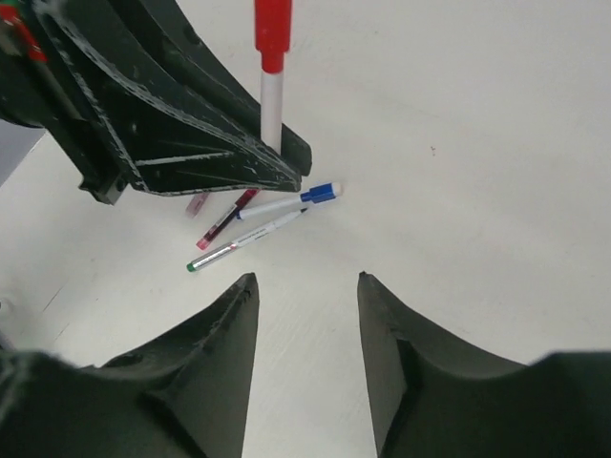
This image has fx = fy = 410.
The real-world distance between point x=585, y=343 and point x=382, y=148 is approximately 24.5 cm.
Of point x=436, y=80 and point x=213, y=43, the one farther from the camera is point x=213, y=43.
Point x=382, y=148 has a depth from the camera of 42.0 cm.
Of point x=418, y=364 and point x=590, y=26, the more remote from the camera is point x=590, y=26.
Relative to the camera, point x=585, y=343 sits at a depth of 30.7 cm.
